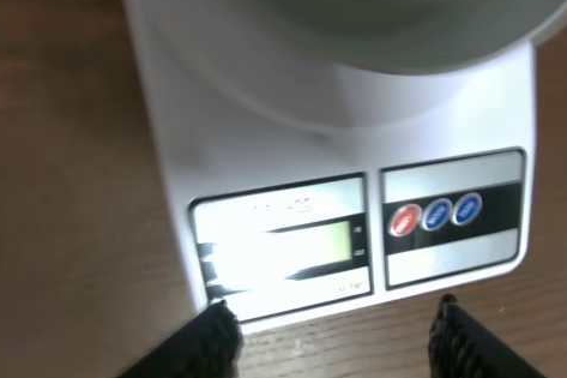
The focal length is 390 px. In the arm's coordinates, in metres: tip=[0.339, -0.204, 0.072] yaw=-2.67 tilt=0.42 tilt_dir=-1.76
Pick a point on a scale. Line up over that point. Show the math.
Scale: at (348, 171)
Spot straight below the gripper: (292, 255)
Gap right in the image ≈ 0.022 m
Gap up in the image ≈ 0.034 m
Image right, in the arm's axes = (cos(yaw), sin(yaw)) = (cos(-2.67), sin(-2.67)) = (-0.891, -0.454)
Image up, in the arm's axes = (-sin(yaw), cos(yaw)) = (0.454, -0.891)
Move = gap right × image right + gap up × image up = 0.022 × (-0.891, -0.454) + 0.034 × (0.454, -0.891) = (-0.004, -0.040) m
Target = tip + move = (0.339, -0.204) + (-0.004, -0.040) = (0.335, -0.244) m
Length of the move = √((-0.004)² + (-0.040)²) = 0.040 m
Lined up to begin with (within 0.02 m)? 0.040 ≥ 0.02, so no
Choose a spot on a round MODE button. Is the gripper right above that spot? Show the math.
Round MODE button: at (468, 208)
Spot straight below the gripper: (292, 255)
Gap right in the image ≈ 0.077 m
Gap up in the image ≈ 0.017 m
Image right, in the arm's axes = (cos(yaw), sin(yaw)) = (cos(-2.67), sin(-2.67)) = (-0.891, -0.454)
Image up, in the arm's axes = (-sin(yaw), cos(yaw)) = (0.454, -0.891)
Move = gap right × image right + gap up × image up = 0.077 × (-0.891, -0.454) + 0.017 × (0.454, -0.891) = (-0.061, -0.050) m
Target = tip + move = (0.339, -0.204) + (-0.061, -0.050) = (0.278, -0.254) m
Length of the move = √((-0.061)² + (-0.050)²) = 0.079 m
Lined up (within 0.02 m)? 0.079 ≥ 0.02, so no
